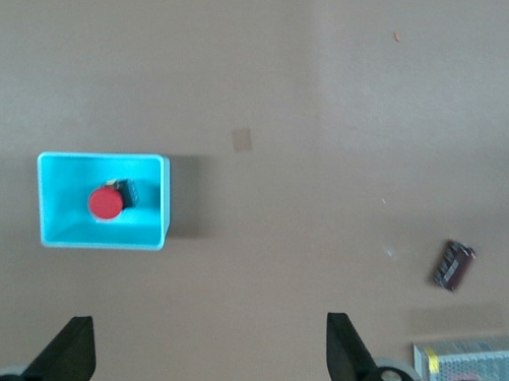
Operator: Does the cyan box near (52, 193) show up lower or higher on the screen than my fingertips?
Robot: higher
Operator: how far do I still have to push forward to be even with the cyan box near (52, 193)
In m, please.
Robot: 0.307 m
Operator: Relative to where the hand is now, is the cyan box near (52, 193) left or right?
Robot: left
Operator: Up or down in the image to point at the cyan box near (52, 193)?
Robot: up
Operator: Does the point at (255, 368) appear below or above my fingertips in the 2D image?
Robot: below
